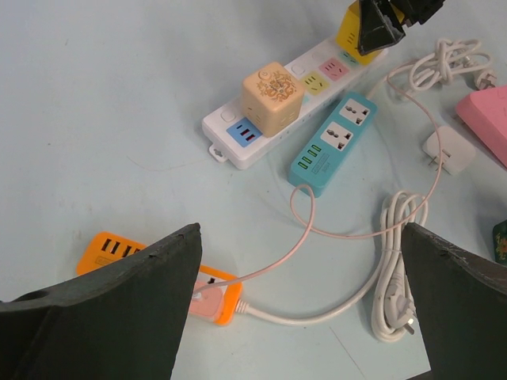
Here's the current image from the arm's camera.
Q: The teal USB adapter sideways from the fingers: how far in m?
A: Right 0.021 m
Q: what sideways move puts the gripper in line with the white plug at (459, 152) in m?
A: Right 0.221 m
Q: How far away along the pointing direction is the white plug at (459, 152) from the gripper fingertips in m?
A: About 0.268 m
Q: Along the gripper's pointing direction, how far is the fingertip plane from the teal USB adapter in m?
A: About 0.218 m
